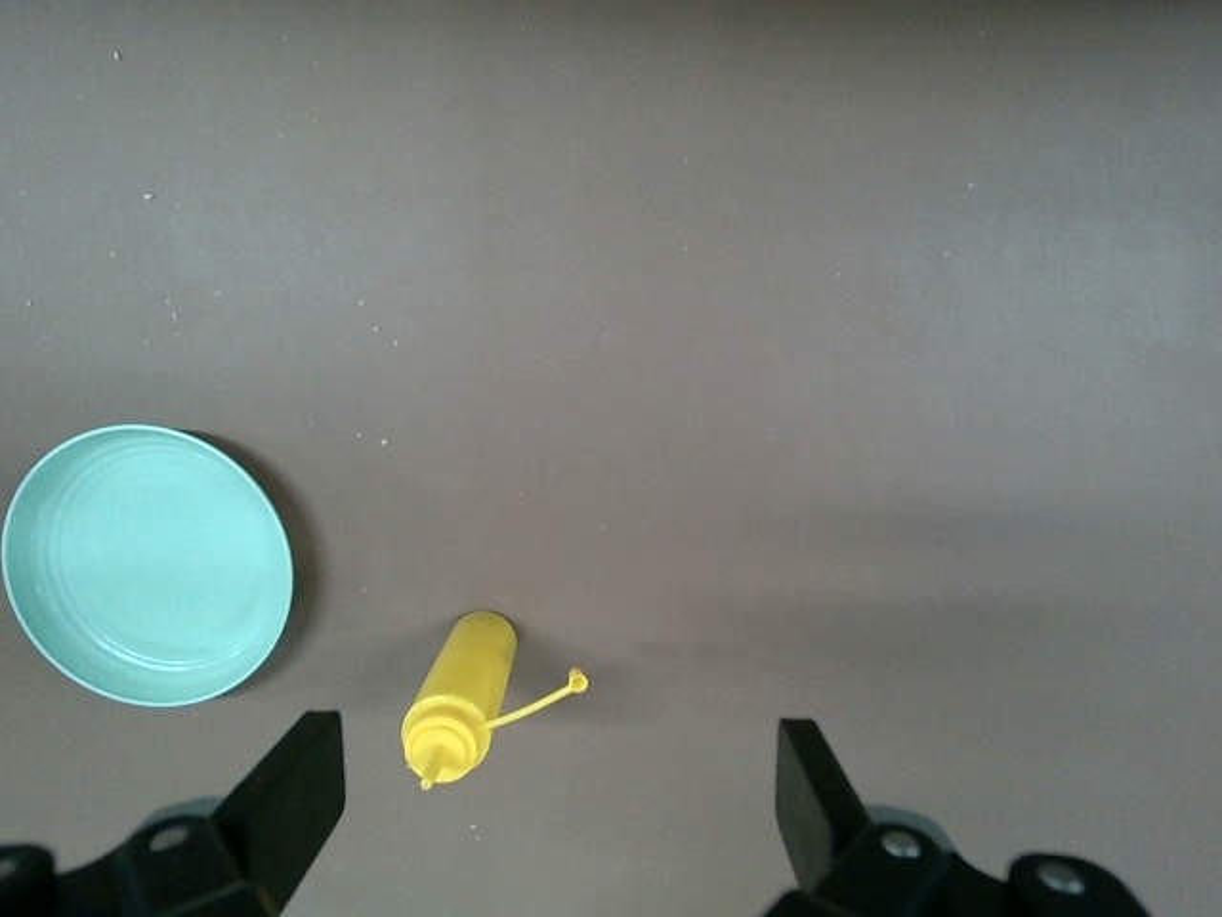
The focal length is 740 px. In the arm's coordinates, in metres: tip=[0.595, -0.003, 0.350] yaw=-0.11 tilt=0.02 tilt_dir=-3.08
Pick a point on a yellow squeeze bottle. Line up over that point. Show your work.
Yellow squeeze bottle: at (451, 721)
Spot straight below the gripper: (604, 487)
Error right in the picture ≈ -0.077 m
Error up in the picture ≈ -0.098 m
Picture right, in the arm's axes = (cos(yaw), sin(yaw)) = (cos(-0.11), sin(-0.11)) = (0.994, -0.110)
Picture up, in the arm's axes = (-sin(yaw), cos(yaw)) = (0.110, 0.994)
Move = error right × picture right + error up × picture up = -0.077 × (0.994, -0.110) + (-0.098) × (0.110, 0.994) = (-0.087, -0.089) m
New position = tip + move = (0.595, -0.003) + (-0.087, -0.089) = (0.508, -0.092) m
Distance to move = √((-0.087)² + (-0.089)²) = 0.124 m
Lined up before moving (within 0.02 m)? 0.124 ≥ 0.02, so no
